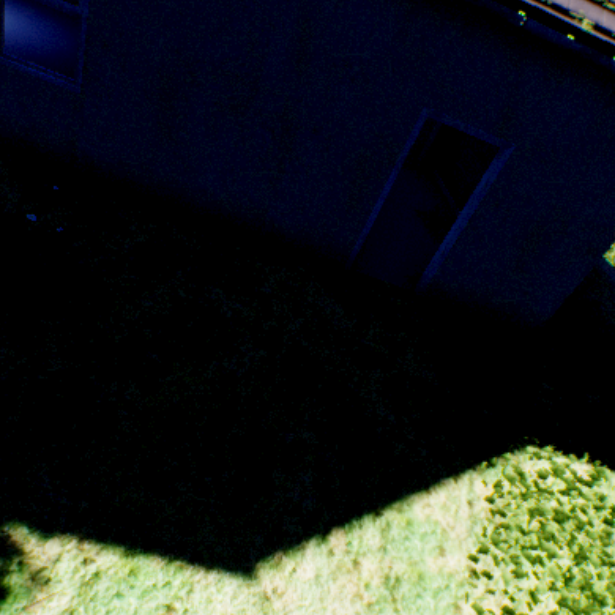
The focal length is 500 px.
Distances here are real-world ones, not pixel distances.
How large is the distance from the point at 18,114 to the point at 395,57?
456cm

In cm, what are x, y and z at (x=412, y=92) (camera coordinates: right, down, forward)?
(117, -242, 629)

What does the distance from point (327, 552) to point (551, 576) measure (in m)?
2.03

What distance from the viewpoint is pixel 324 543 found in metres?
3.54

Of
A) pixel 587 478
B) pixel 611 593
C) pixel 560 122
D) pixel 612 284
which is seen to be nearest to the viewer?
pixel 611 593

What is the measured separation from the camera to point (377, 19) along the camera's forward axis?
5920mm

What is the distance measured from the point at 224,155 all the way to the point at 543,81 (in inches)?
148

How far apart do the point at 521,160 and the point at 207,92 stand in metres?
3.90

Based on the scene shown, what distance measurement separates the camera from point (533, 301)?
7.75 meters

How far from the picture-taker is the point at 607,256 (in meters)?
14.1

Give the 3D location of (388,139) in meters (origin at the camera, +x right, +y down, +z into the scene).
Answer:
(0.96, -1.99, 6.56)

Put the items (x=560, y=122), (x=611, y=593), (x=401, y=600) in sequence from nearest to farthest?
(x=401, y=600) < (x=611, y=593) < (x=560, y=122)

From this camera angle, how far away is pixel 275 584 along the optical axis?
3131 mm

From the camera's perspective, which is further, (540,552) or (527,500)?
(527,500)

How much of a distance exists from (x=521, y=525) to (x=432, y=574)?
1.18 metres

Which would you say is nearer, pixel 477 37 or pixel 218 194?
pixel 477 37

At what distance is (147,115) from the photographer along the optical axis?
6.38 m

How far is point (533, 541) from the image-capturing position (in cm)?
433

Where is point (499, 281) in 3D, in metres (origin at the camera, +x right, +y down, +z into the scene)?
(2.72, -0.31, 7.58)

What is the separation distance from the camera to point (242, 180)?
6.80 metres

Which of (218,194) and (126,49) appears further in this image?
(218,194)

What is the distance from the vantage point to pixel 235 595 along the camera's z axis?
117 inches

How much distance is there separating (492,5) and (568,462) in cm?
473
